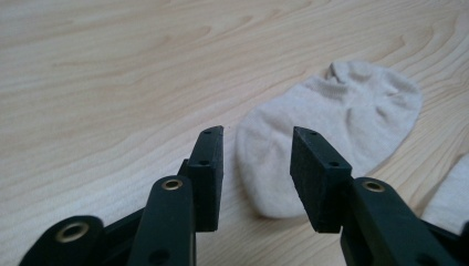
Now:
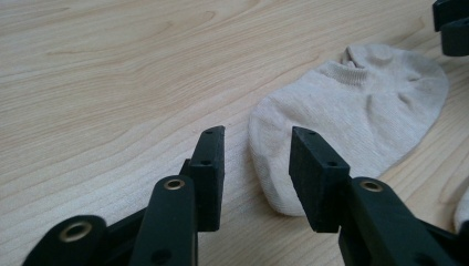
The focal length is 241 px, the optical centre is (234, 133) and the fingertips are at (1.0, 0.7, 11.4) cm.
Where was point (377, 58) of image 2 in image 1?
[358, 74]
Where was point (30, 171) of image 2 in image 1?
[35, 174]
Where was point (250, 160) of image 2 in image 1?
[237, 167]
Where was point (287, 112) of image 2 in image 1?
[272, 123]
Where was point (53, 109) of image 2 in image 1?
[57, 116]
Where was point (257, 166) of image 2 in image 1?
[242, 173]
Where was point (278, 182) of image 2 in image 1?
[262, 187]
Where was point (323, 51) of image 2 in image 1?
[309, 66]
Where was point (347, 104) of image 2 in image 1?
[329, 117]
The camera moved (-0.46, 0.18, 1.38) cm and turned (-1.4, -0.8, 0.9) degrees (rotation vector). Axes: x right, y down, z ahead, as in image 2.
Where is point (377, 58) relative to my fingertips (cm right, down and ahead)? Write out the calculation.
In image 1: (358, 74)
Lens distortion: small
Corrected for the turn = (358, 74) rotated by (1.4, 0.8, -0.9) degrees = (362, 65)
Disparity in x = 362 - 377 = -15 px
Pixels from centre = 362 - 234 = 128 px
Depth = (focal length * move right - pixels from centre * move ahead) / disparity = (241 * (-0.46) - 128 * 1.38) / (-15) = (-110.86 - 176.64) / (-15) = -287.5 / (-15) = 19.2 cm
Right of the camera = (x - centre x) * depth / focal length = (377 - 234) * 19.2 / 241 = 11.4 cm
Down from the camera = (y - centre y) * depth / focal length = (58 - 133) * 19.2 / 241 = -6.0 cm
Offset = (right, down, depth) - fingertips = (11.4, -6.0, 19.2) - (1.0, 0.7, 11.4) = (10.4, -6.7, 7.8) cm
If I closed now, would that point be between the fingertips? no
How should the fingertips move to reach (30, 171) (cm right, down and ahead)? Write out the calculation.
In image 1: (35, 174)
Lens distortion: small
Corrected for the turn = (35, 174) rotated by (1.4, 0.8, -0.9) degrees = (42, 171)
Disparity in x = 42 - 30 = 12 px
Pixels from centre = 42 - 234 = -192 px
Depth = (focal length * move right - pixels from centre * move ahead) / disparity = (241 * (-0.46) - (-192) * 1.38) / 12 = (-110.86 - (-264.96)) / 12 = 154.1 / 12 = 12.8 cm
Right of the camera ≈ -11.0 cm
Down from the camera ≈ 2.0 cm
Offset = (right, down, depth) - fingertips = (-11.0, 2.0, 12.8) - (1.0, 0.7, 11.4) = (-12.0, 1.3, 1.4) cm
If I closed now, would that point be between the fingertips? no
